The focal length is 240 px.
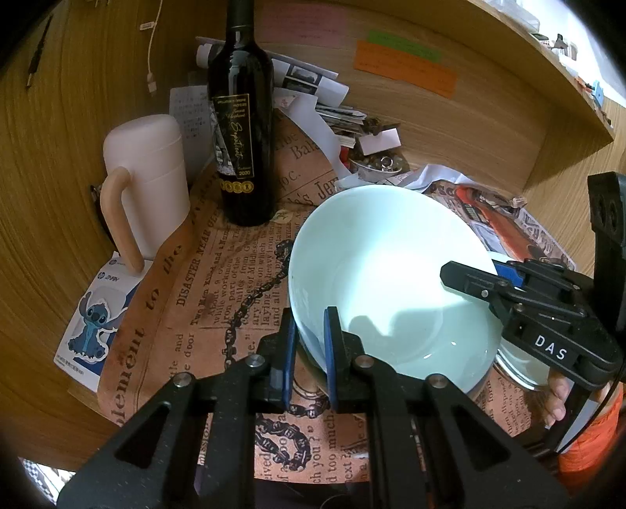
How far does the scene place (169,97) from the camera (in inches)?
8.12

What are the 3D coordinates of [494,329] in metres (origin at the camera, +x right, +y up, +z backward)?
(0.120, -0.051, -0.119)

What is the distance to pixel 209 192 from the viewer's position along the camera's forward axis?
28.9 centimetres

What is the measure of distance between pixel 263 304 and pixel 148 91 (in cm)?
26.8

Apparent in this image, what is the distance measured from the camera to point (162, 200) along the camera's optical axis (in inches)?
7.42

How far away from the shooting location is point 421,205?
0.543 feet

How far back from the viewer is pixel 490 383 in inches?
6.07

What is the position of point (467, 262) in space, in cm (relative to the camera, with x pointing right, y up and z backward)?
(11.7, -0.8, -15.5)

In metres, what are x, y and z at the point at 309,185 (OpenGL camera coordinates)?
(-0.004, 0.087, -0.308)

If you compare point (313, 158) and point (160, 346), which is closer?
point (160, 346)

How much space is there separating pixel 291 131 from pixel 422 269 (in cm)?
22.2

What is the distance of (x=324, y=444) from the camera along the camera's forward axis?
124mm

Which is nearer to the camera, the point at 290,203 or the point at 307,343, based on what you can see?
the point at 307,343

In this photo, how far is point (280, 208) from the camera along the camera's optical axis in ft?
1.06

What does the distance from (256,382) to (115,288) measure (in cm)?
19.1

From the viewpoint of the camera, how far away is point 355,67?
33.5 centimetres

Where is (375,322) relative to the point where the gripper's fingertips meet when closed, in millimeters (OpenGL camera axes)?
(45, -15, -31)

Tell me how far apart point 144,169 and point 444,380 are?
0.775 ft

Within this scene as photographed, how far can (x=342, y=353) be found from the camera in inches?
3.24

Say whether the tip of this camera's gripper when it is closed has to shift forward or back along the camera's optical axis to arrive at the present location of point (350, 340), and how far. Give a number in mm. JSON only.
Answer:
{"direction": "back", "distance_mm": 38}

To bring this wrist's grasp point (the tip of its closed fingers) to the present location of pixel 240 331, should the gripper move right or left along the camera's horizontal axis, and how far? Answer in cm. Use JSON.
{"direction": "left", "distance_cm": 5.8}

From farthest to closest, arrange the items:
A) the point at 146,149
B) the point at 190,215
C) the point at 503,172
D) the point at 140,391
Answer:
the point at 503,172, the point at 190,215, the point at 146,149, the point at 140,391

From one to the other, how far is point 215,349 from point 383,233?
158mm

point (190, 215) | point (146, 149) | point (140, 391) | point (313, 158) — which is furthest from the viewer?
point (313, 158)

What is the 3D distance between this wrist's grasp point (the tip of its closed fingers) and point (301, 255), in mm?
34

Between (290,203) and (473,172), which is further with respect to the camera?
(473,172)

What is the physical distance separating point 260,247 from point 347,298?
0.13m
